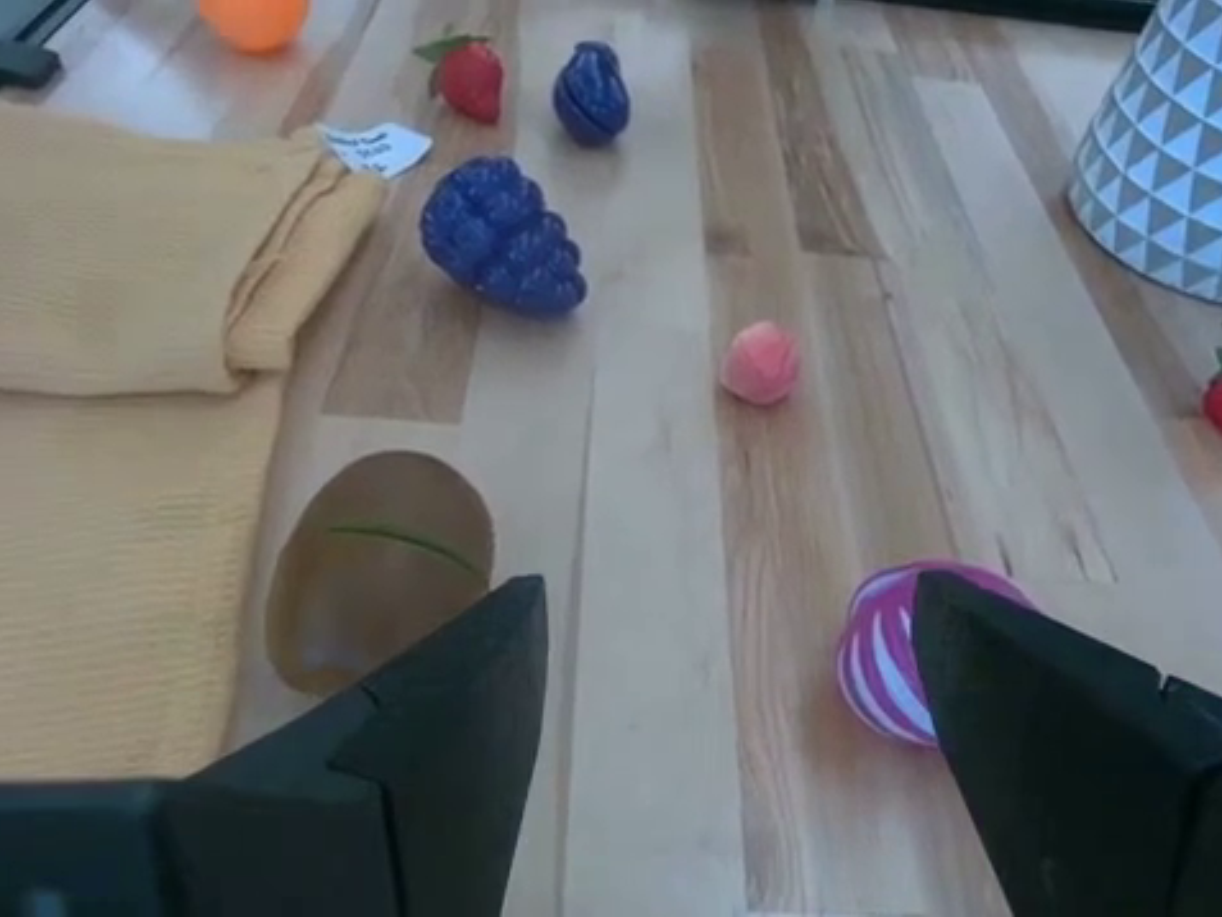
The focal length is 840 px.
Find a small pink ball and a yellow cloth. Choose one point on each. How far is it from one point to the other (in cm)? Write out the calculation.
Small pink ball: pixel (762, 357), depth ≈ 28.7 cm
Yellow cloth: pixel (78, 262), depth ≈ 27.8 cm
Difference across the image ≈ 23.3 cm
Depth difference = 28.7 − 27.8 = 0.9 cm
Straight-line distance = √(difference across the image² + depth difference²) = √(23.3² + 0.9²) = 23.3 cm
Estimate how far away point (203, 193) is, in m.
0.306
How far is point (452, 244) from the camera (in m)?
0.293
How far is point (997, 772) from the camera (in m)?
0.085
